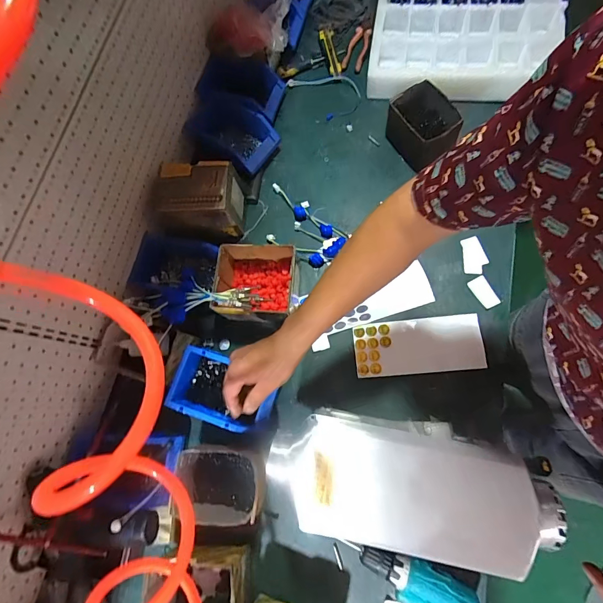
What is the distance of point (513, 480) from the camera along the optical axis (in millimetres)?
432

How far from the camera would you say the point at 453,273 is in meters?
0.711

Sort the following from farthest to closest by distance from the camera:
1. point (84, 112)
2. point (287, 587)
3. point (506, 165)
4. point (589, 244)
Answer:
1. point (287, 587)
2. point (84, 112)
3. point (506, 165)
4. point (589, 244)

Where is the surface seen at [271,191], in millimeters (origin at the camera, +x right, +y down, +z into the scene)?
(-67, -259, 816)

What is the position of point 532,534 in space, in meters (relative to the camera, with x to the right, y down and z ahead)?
(0.280, 0.282, 0.415)

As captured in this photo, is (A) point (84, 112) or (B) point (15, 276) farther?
(A) point (84, 112)

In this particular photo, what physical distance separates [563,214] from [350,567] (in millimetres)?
641

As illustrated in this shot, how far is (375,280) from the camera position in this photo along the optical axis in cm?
45.6

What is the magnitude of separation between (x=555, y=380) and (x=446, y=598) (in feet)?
1.225

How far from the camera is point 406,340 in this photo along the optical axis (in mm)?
686

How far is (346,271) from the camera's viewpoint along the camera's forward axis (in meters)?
0.446

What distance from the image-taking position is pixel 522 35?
79.2cm

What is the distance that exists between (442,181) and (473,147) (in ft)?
0.149

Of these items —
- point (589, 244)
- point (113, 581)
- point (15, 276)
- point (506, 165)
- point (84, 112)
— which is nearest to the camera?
point (15, 276)

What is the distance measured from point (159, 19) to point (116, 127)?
23.4 centimetres

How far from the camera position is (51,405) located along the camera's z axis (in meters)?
0.597

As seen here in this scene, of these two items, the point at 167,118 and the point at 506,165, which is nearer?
the point at 506,165

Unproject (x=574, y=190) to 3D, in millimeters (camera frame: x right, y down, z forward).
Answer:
(189, -77, 231)

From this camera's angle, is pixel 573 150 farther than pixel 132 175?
No

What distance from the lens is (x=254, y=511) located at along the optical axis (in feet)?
1.899

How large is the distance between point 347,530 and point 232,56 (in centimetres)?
95.8

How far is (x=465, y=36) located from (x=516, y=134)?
803 mm

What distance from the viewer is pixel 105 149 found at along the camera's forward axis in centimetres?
59.7
